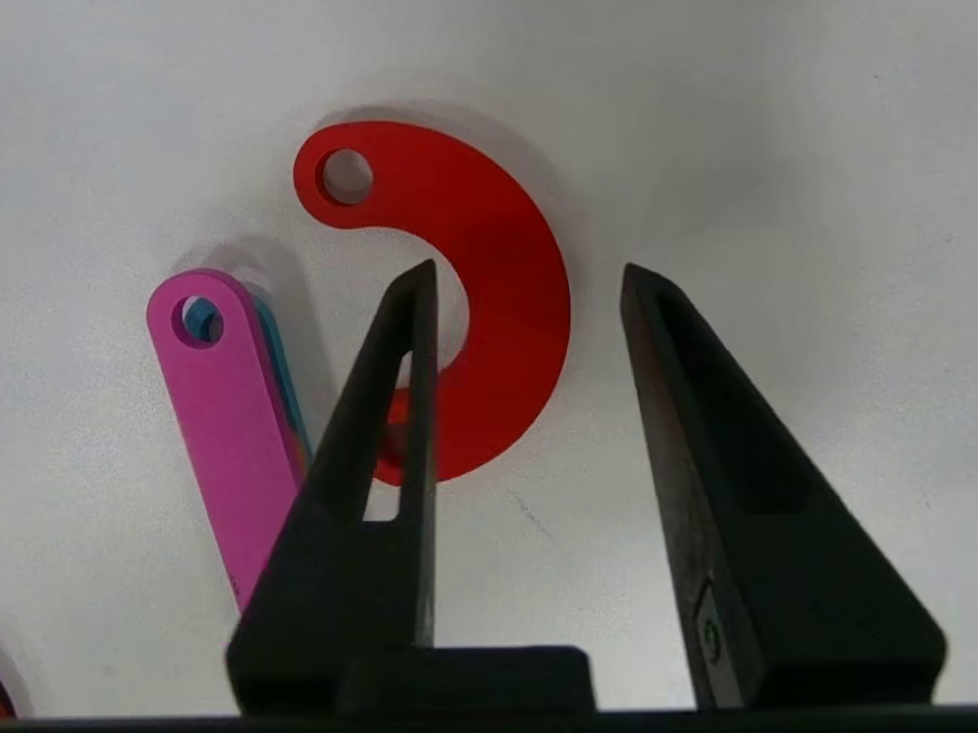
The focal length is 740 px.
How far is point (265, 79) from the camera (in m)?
0.13
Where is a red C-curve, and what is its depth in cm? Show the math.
Pixel: (487, 301)
Edges: (378, 121), (531, 424)
Apparent size = √((531 - 378)² + (424 - 121)²) = 339 px
Real size ≈ 6.0 cm
Distance = focal length × real size / apparent size = 740 × 6.0 / 339 = 13.1 cm
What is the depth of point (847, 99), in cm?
12.3
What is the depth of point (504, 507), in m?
0.15
